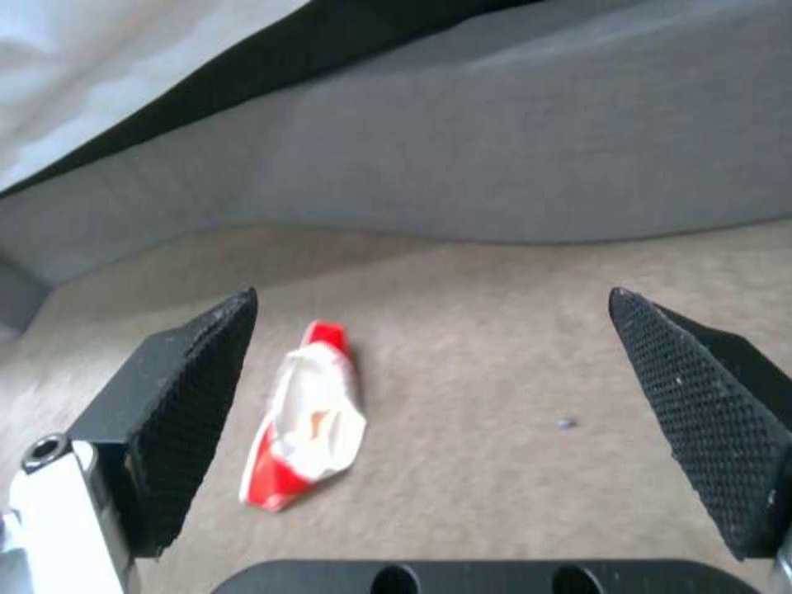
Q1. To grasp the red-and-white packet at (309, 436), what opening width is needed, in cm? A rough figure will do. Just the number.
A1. 10

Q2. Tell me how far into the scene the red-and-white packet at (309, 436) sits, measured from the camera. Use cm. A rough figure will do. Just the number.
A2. 41

